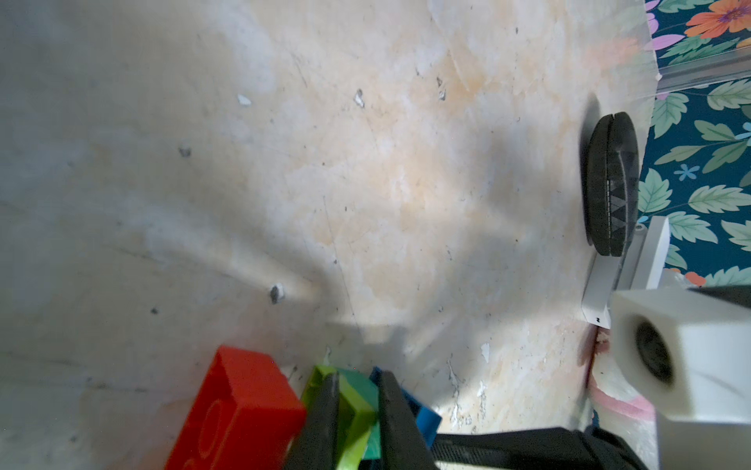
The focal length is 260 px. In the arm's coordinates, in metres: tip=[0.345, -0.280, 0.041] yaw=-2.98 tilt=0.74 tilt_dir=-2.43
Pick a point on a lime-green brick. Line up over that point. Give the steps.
Lime-green brick: at (353, 422)
Going straight down, the gripper lands at: (329, 354)
Gap right in the picture ≈ -0.017 m (measured parallel to the ground, though from here the point appears right of the landing spot)
Gap up in the picture ≈ 0.007 m (measured parallel to the ground, though from here the point appears below the landing spot)
Picture right, in the arm's axes = (cos(yaw), sin(yaw)) = (cos(-2.98), sin(-2.98)) = (-0.987, -0.161)
Picture up, in the arm's axes = (-sin(yaw), cos(yaw)) = (0.161, -0.987)
Move = gap right · picture right + gap up · picture up = -0.017 · (-0.987, -0.161) + 0.007 · (0.161, -0.987) = (0.018, -0.004) m
Goal = tip + move = (0.345, -0.280) + (0.018, -0.004) = (0.363, -0.284) m
Distance to move = √(0.018² + (-0.004)²) = 0.018 m
Lined up already (within 0.02 m)? 0.018 < 0.02, so yes
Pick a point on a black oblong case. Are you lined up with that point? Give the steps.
Black oblong case: at (610, 187)
Going straight down, the gripper lands at: (329, 354)
Gap right in the picture ≈ 0.309 m
Gap up in the picture ≈ 0.076 m
Picture right, in the arm's axes = (cos(yaw), sin(yaw)) = (cos(-2.98), sin(-2.98)) = (-0.987, -0.161)
Picture up, in the arm's axes = (-sin(yaw), cos(yaw)) = (0.161, -0.987)
Move = gap right · picture right + gap up · picture up = 0.309 · (-0.987, -0.161) + 0.076 · (0.161, -0.987) = (-0.293, -0.125) m
Goal = tip + move = (0.345, -0.280) + (-0.293, -0.125) = (0.052, -0.405) m
Distance to move = √((-0.293)² + (-0.125)²) = 0.319 m
Lined up (within 0.02 m)? 0.319 ≥ 0.02, so no
